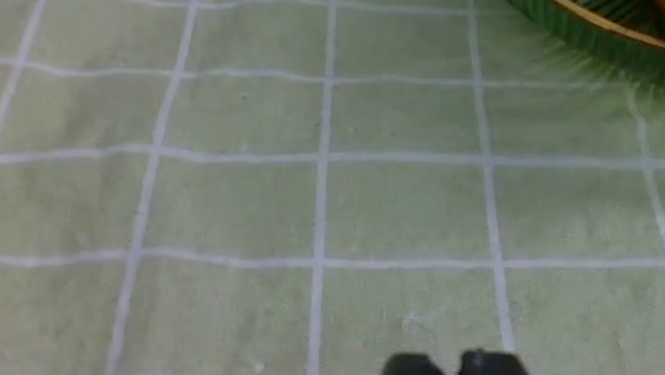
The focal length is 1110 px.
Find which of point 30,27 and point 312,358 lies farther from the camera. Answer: point 30,27
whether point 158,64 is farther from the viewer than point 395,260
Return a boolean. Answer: True
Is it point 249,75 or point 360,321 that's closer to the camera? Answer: point 360,321
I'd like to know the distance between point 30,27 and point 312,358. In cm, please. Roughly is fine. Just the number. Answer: 16
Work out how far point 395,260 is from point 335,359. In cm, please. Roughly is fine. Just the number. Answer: 4
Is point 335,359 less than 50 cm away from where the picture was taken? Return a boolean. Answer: True
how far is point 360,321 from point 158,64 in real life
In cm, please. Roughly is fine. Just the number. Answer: 12
